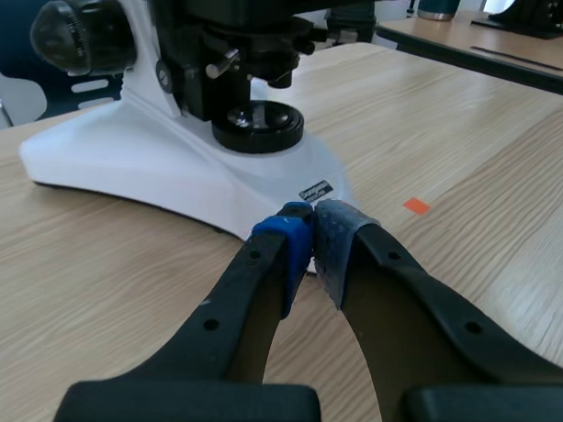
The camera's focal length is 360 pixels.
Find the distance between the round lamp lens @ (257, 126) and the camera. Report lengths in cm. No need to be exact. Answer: 24
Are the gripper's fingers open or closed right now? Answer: The gripper is closed, with its fingertips pressed together.
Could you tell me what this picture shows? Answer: A black gripper with blue-covered fingertips is in front of a white and black microscope on a light wood-grain table, with a small orange-red square on the tabletop nearby.
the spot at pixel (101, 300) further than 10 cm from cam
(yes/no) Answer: yes
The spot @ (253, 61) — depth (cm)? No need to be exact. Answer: 21
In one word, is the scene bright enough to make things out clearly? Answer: Yes
